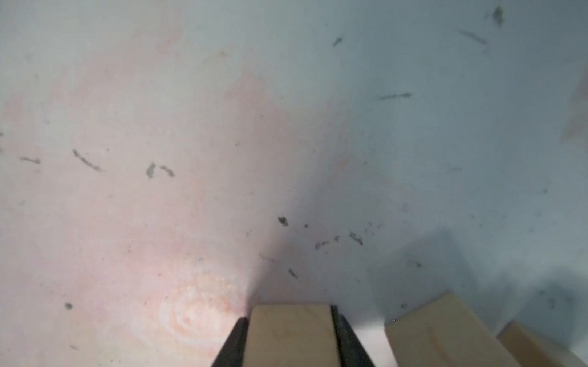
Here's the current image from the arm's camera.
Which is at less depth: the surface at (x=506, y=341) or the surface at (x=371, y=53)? The surface at (x=371, y=53), it seems.
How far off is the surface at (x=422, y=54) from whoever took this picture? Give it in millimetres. It's 75 mm away.
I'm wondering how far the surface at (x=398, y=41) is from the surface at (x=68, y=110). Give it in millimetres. It comes to 106 mm.
